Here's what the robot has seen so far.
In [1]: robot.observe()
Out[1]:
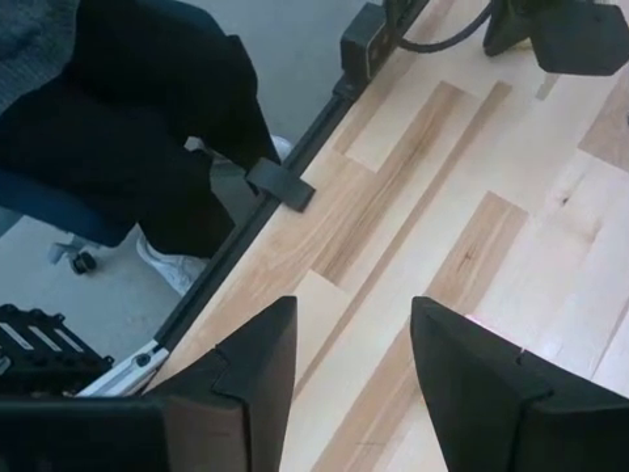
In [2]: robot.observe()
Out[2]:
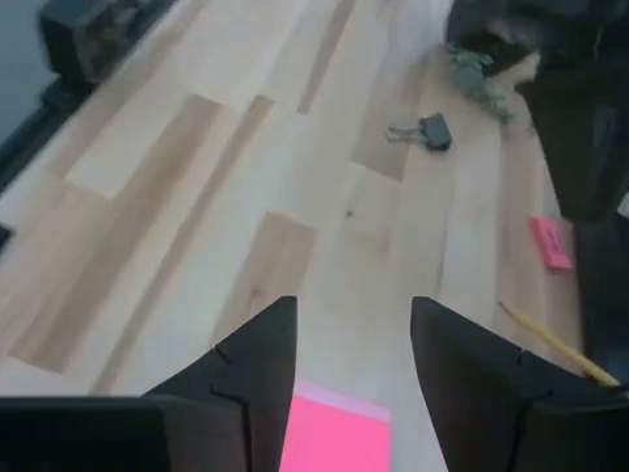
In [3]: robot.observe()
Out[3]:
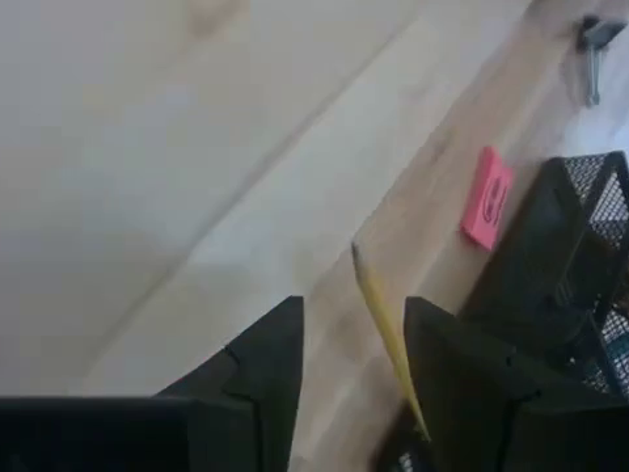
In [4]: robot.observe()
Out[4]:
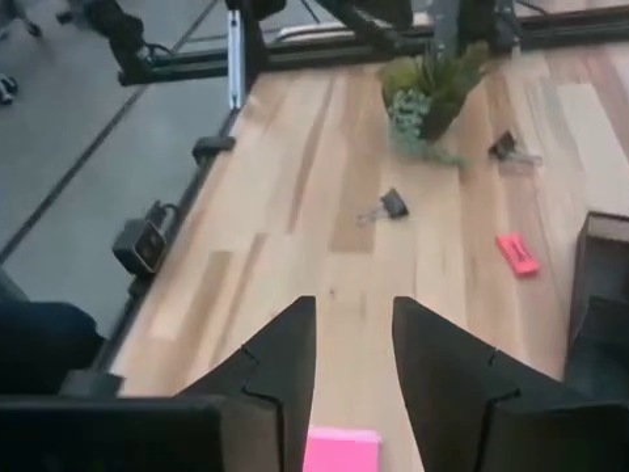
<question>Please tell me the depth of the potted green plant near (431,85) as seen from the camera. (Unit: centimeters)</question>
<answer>48.3</answer>
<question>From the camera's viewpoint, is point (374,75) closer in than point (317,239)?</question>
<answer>no</answer>
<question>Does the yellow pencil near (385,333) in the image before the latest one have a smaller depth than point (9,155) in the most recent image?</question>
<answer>yes</answer>
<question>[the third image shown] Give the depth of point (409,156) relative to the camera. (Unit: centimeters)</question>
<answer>18.5</answer>
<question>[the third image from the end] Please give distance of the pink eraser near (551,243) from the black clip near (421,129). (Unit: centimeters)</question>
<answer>14.6</answer>
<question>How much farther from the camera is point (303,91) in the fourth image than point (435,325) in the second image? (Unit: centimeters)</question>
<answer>59.3</answer>
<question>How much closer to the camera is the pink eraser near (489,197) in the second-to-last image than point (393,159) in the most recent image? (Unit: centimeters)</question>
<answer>31.7</answer>
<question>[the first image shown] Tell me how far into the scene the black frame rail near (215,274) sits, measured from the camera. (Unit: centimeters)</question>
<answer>36.3</answer>
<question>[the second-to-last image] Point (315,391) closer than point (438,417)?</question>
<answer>no</answer>
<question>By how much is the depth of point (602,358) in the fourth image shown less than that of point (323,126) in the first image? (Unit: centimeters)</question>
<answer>7.0</answer>
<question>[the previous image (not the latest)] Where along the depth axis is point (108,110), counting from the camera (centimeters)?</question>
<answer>11.5</answer>
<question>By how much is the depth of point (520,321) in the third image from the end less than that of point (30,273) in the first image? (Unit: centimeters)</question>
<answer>96.8</answer>
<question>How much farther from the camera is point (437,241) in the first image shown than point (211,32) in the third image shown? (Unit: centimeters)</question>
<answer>21.9</answer>
